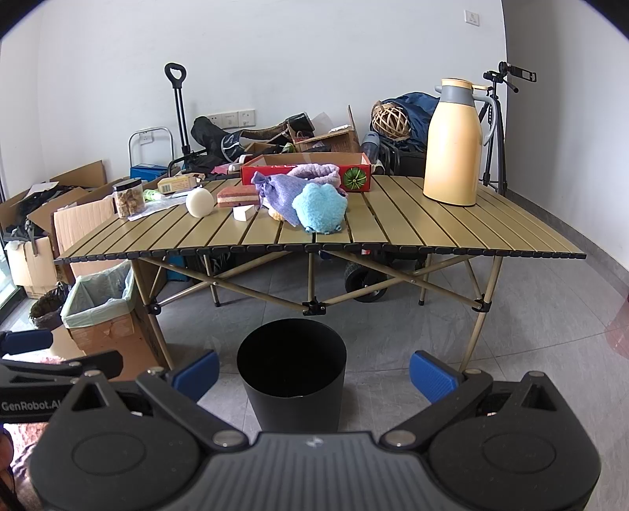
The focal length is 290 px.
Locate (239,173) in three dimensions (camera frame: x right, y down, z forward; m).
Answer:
(-0.274, -0.388, 0.963)

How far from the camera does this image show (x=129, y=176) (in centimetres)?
138.8

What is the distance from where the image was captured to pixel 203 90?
1.195m

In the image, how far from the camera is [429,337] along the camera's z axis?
96.4cm

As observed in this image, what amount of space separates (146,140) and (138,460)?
70.12 inches

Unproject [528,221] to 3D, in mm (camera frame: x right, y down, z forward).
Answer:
(534, -156, 581)

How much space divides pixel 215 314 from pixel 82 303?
1.760ft

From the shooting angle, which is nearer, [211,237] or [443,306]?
[211,237]

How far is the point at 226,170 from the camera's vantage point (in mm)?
1052

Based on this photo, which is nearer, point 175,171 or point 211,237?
point 211,237

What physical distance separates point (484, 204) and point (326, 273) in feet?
2.650

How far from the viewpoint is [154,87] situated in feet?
3.755

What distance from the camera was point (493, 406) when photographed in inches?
3.02

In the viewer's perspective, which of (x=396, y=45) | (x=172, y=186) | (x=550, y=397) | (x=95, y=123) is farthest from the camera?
(x=95, y=123)

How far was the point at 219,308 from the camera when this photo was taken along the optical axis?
114.0 centimetres

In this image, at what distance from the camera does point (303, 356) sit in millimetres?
698

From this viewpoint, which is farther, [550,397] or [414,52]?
[414,52]

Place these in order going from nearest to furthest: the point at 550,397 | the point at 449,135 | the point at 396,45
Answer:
the point at 550,397, the point at 449,135, the point at 396,45

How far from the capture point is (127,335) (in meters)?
0.640

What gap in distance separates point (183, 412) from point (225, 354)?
930mm

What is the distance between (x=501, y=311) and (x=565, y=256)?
2.266 ft

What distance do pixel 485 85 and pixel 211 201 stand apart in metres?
1.573

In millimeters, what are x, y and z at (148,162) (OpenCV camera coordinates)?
(-961, -688, 1370)
